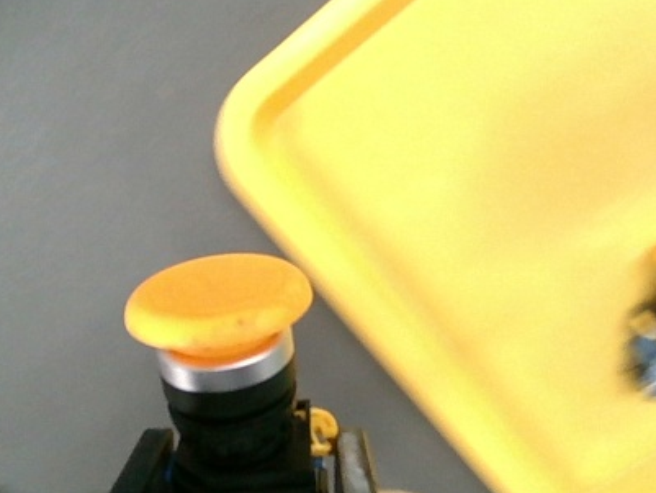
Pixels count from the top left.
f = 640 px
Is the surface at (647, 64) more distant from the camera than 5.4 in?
Yes.

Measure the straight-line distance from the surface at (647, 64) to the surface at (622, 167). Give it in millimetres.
50 mm.

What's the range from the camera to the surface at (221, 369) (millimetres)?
127 mm.

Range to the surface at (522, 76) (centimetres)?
31.3 cm.

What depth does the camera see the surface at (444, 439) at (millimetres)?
376 mm.

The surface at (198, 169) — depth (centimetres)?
32.2 cm.

